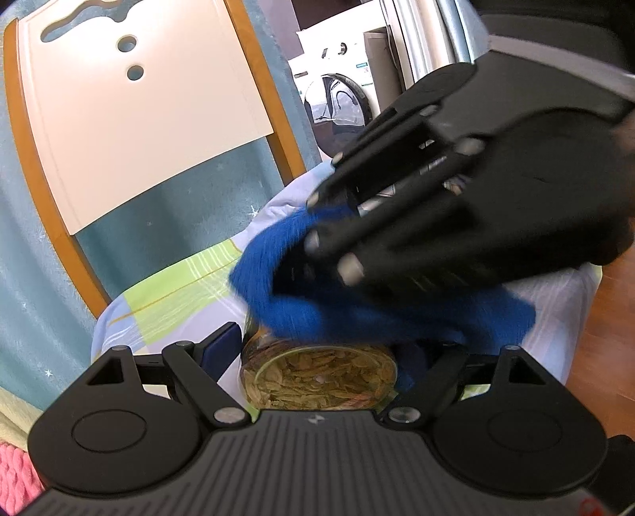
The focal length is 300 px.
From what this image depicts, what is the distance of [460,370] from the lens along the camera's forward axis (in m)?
0.081

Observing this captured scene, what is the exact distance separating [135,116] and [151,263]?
24.5cm

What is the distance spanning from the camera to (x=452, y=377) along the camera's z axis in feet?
0.251

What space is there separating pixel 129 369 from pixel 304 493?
66 mm

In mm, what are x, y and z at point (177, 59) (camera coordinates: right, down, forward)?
(-165, -239, 263)

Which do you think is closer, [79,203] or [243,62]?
[79,203]

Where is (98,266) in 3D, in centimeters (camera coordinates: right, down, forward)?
(-33.5, 0.7, 36.5)

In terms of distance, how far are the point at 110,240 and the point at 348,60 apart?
1196 millimetres

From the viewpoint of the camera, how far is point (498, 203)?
0.201ft

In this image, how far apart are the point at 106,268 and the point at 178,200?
16.0cm

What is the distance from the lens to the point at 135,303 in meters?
0.285

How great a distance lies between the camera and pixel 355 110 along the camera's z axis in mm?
1210

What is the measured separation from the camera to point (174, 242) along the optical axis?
1.420ft

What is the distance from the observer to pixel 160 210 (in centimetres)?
40.7

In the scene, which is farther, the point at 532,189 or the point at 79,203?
the point at 79,203

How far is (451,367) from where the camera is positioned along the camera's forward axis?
83 mm

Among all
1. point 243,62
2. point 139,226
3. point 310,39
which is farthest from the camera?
point 310,39

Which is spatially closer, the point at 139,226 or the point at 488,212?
the point at 488,212

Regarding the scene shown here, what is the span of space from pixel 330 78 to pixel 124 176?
4.059 ft

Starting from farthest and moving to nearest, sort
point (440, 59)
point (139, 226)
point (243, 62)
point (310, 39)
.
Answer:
point (310, 39), point (440, 59), point (139, 226), point (243, 62)

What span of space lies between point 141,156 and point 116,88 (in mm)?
91

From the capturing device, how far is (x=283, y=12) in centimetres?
128.7

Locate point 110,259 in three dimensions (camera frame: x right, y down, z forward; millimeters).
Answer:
(-323, -4, 384)
